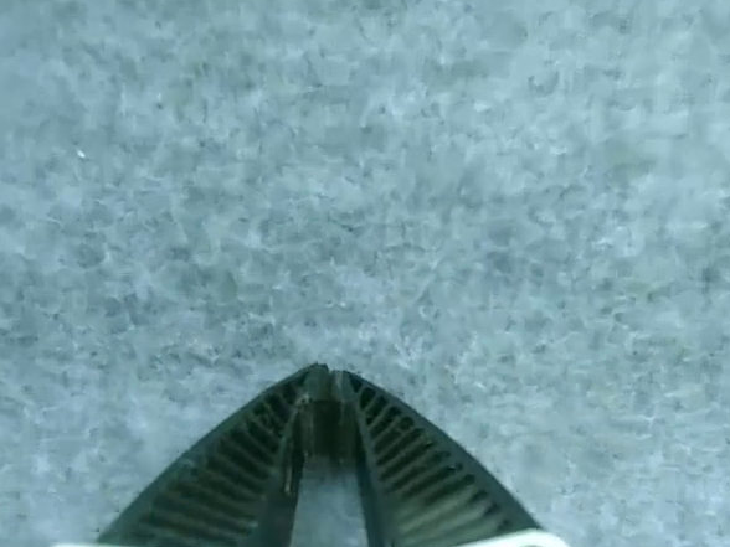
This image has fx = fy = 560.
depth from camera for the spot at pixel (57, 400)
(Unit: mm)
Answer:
132 millimeters
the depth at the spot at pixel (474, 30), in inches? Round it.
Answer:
5 inches
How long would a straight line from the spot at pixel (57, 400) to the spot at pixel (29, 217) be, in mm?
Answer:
45 millimeters
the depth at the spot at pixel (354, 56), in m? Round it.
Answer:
0.14 meters
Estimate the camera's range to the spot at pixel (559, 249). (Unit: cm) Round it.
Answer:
14 centimeters
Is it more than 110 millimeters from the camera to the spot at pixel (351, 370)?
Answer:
Yes
